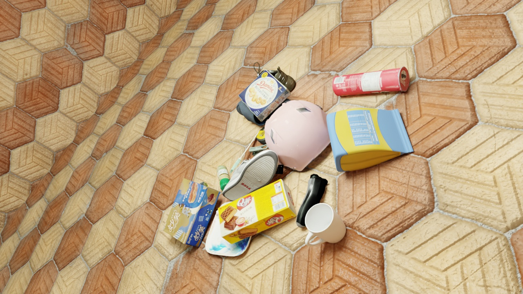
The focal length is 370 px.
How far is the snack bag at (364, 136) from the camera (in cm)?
104.8
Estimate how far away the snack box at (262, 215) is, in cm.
114.3
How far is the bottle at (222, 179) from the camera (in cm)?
137.0
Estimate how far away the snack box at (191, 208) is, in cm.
132.1
